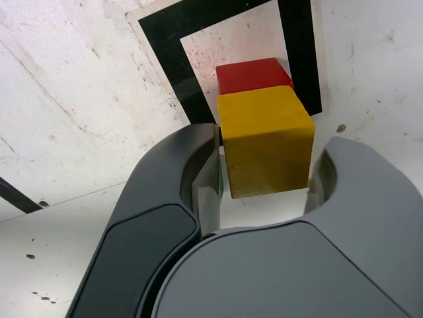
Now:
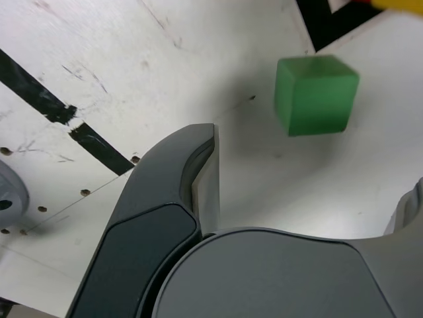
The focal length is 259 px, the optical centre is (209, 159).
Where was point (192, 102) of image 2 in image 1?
[96, 169]
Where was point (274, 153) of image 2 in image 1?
hidden
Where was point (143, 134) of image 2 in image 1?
[50, 186]
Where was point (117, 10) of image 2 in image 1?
[25, 97]
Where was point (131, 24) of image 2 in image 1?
[38, 108]
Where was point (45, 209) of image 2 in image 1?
out of view
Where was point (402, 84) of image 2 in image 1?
hidden
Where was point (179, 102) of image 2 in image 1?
[85, 168]
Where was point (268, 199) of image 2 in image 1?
hidden
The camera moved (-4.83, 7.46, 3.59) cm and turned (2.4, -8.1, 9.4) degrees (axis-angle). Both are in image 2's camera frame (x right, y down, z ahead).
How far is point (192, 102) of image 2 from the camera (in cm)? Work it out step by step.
Match in image 1: (96, 169)
Lens distortion: small
With the camera's turn undone = (96, 169) rotated by (-2.4, 8.1, -9.4) degrees = (141, 194)
Shift in y = 194 − 102 = 92 px
Pixels from centre = 194 − 159 = 35 px
Depth = (focal length × move down − pixels from centre × move ahead) / shift = (259 × 7.46 − 35 × 3.59) / 92 = (1932.14 − 125.65) / 92 = 1806.49 / 92 = 19.6 cm
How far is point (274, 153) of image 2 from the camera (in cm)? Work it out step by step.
Match in image 1: hidden, so can't triangulate
Estimated depth ≈ 23.0 cm
